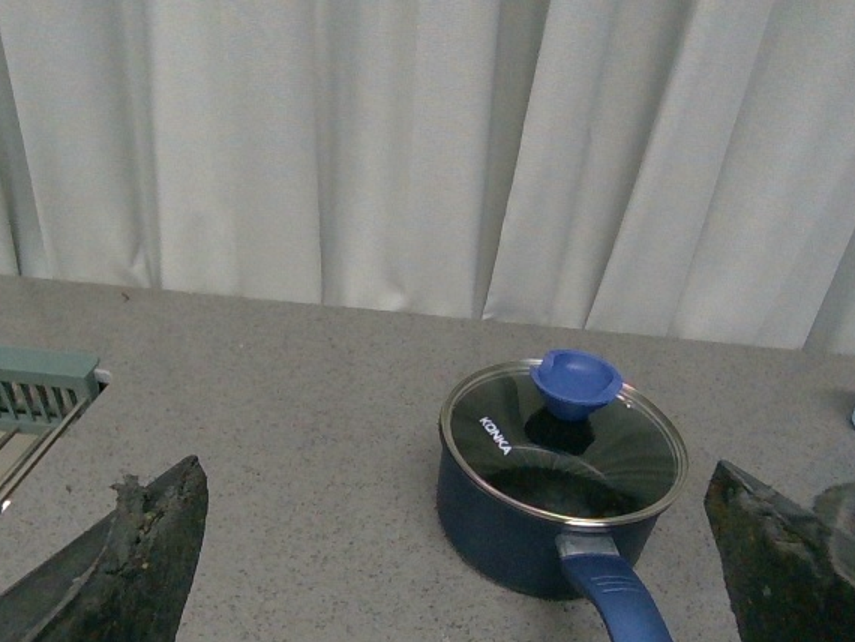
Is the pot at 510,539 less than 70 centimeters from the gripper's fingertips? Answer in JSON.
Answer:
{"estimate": true}
